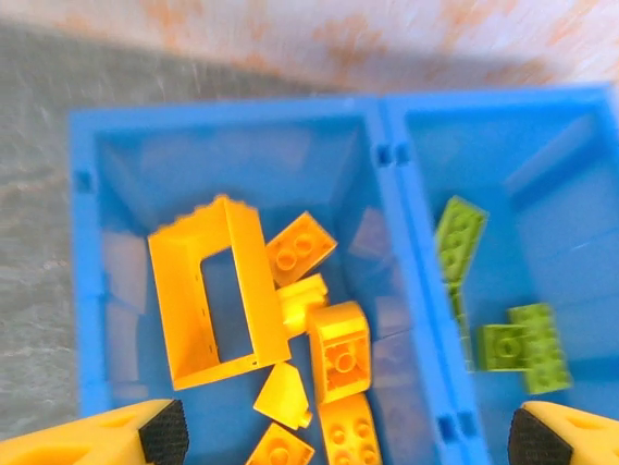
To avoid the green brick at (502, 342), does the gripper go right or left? left
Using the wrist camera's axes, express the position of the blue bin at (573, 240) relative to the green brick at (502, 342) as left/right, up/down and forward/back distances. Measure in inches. right by 1.9; up by 2.8; back by 0.2
